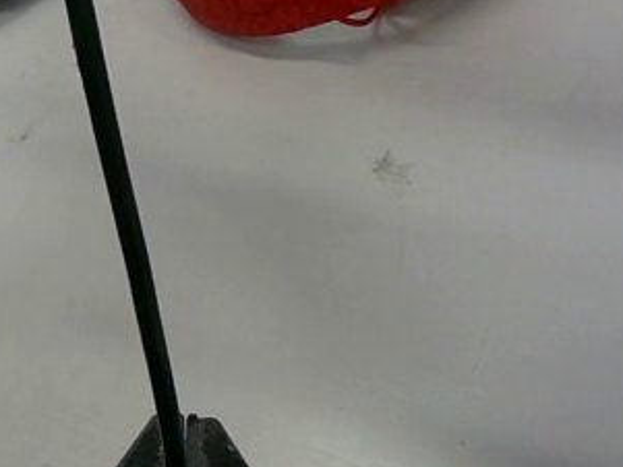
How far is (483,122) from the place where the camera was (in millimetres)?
360

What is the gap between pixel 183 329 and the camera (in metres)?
0.338

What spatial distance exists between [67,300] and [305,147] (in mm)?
127

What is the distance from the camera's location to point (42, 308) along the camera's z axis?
35.9 centimetres

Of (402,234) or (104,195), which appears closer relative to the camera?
(402,234)

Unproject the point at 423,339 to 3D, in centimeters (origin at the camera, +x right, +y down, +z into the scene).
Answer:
(4.1, 4.1, 31.4)

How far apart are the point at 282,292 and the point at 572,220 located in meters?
0.113

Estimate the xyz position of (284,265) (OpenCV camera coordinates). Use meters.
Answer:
(-0.012, 0.014, 0.344)

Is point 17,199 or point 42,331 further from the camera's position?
point 17,199

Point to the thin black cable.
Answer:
[116, 180]

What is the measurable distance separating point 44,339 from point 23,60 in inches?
7.02

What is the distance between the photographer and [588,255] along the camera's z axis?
1.047 ft

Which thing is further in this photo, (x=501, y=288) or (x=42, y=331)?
(x=42, y=331)

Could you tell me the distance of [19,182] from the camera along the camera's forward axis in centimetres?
40.2

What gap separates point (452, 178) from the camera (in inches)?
13.74

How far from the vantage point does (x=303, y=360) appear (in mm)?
319

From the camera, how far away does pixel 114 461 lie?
0.313m
